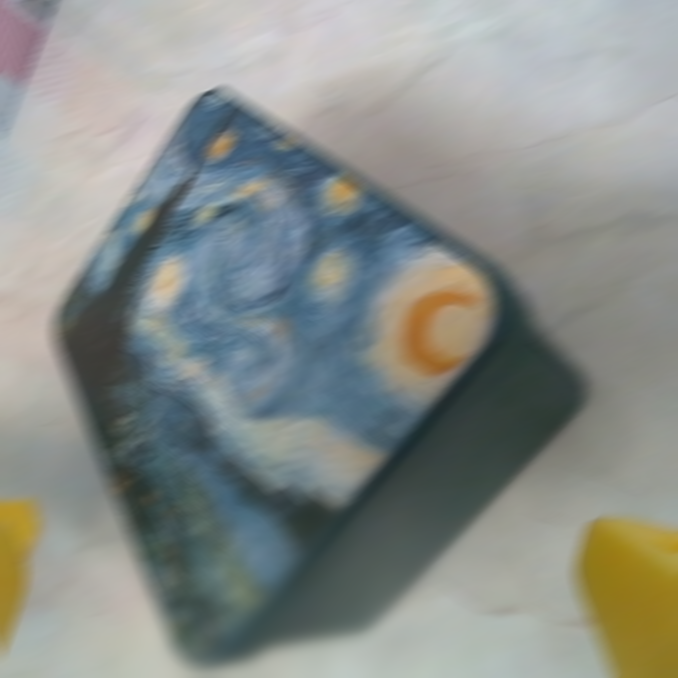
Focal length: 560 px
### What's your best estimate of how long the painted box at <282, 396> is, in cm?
18

